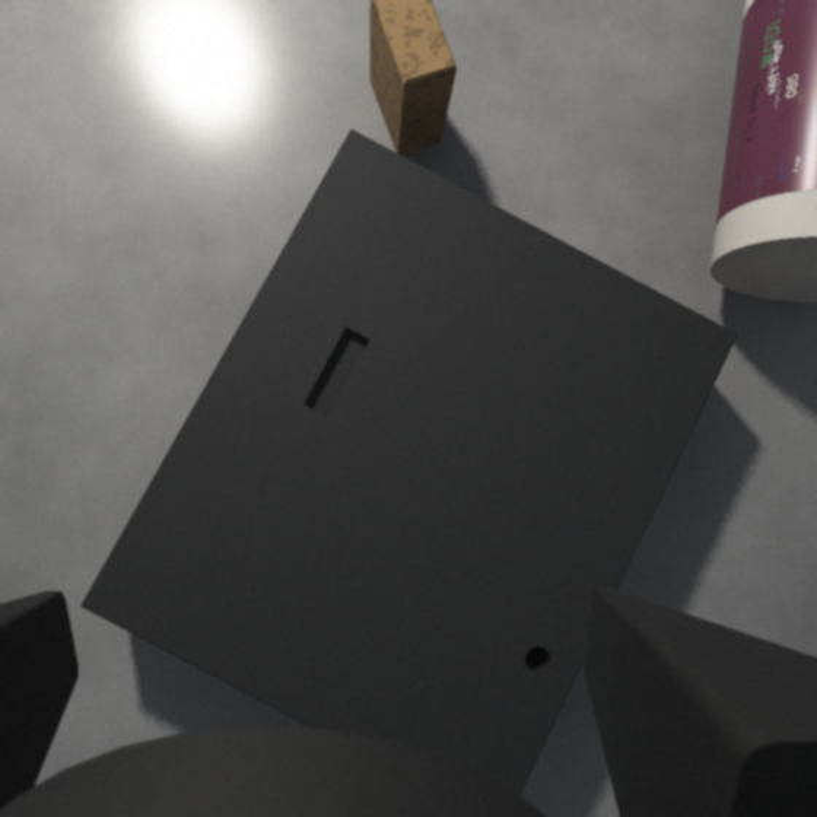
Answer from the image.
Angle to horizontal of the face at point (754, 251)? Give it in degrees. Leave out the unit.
90
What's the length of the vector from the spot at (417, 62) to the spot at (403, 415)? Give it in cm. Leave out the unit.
11
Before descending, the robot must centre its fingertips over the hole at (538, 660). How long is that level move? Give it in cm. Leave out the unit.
7
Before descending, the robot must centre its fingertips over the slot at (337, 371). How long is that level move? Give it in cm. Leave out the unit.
6
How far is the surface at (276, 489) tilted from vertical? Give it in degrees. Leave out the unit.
90
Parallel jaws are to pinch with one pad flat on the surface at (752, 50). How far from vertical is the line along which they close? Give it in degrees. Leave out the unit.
87
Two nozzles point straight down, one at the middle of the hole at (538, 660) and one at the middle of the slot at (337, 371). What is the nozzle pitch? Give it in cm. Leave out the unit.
11
